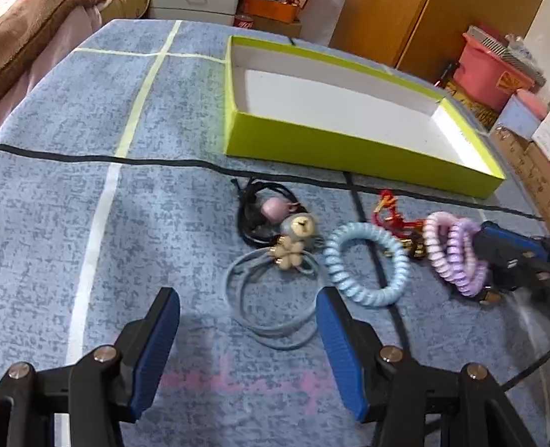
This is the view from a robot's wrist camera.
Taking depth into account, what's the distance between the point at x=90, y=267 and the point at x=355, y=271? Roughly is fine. 14 centimetres
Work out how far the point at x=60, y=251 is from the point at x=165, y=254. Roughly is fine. 5 centimetres
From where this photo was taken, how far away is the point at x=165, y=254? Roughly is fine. 14 centimetres
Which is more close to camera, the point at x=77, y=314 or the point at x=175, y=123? The point at x=77, y=314
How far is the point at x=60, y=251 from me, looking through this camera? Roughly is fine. 12 centimetres
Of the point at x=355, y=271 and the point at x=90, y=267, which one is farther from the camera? The point at x=355, y=271
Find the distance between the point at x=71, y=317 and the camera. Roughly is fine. 11 centimetres
